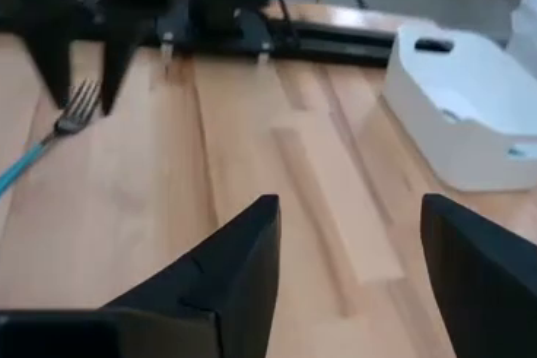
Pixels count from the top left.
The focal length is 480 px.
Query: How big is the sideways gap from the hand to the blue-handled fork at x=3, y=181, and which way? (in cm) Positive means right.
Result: -22.4
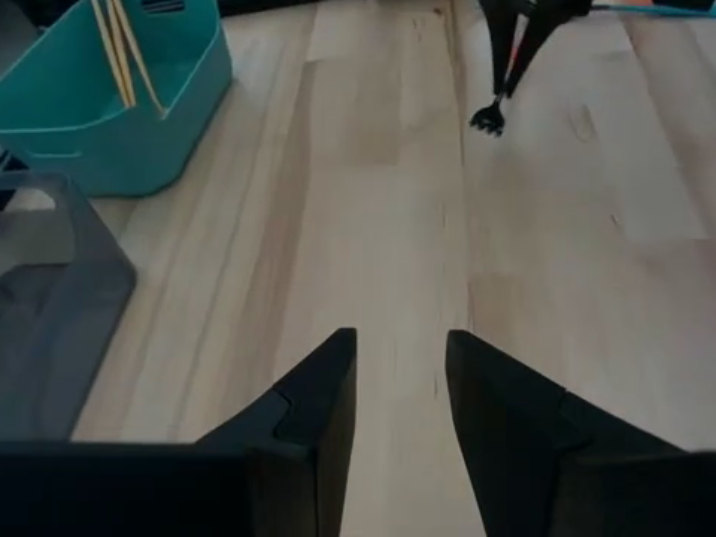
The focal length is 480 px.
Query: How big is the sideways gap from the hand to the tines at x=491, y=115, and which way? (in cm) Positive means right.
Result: +7.7
